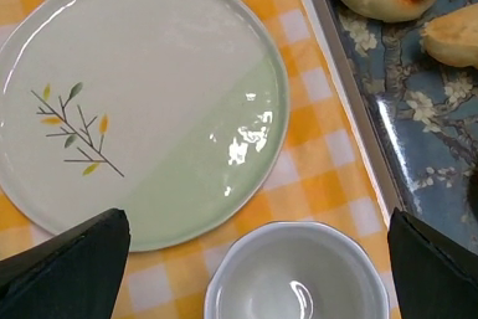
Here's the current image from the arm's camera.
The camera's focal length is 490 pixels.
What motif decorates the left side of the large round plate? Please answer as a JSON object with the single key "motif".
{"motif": "leafy branch"}
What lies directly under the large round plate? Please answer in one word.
Tablecloth
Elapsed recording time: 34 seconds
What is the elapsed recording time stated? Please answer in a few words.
34 seconds
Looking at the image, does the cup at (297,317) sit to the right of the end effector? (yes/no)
yes
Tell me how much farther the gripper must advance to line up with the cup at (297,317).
0.038 meters
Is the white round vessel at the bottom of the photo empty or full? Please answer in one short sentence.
The white round vessel is empty.
